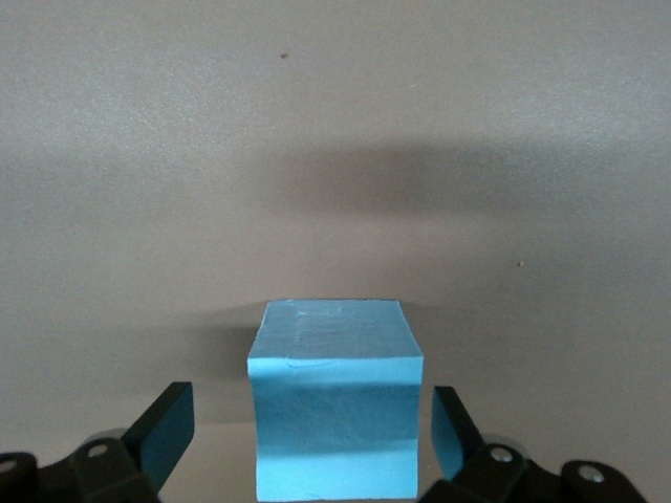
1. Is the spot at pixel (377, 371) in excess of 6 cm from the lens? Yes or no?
yes
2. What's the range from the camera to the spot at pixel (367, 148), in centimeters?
The camera is 17.2 cm from the spot at pixel (367, 148).
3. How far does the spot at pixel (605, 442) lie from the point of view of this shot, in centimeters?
21.1 cm.
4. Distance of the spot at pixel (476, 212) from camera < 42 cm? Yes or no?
yes
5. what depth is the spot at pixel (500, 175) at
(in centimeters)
Close to 17.7 cm.
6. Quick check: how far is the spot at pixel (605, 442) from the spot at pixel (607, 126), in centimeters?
About 16.0 cm apart.
